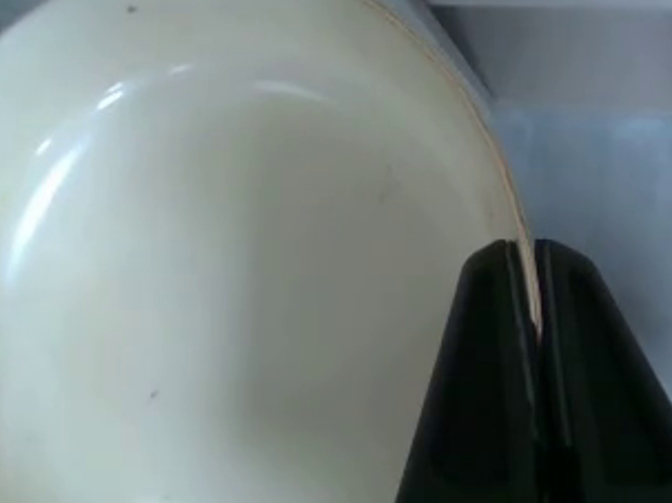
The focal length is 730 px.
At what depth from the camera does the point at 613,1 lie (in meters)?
0.539

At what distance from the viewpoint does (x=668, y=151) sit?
90.4 centimetres

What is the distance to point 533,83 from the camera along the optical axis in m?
0.860

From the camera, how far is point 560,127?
964 millimetres

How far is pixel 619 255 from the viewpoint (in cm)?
91.2

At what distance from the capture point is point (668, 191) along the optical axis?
2.944 ft

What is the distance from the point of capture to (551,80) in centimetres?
85.1
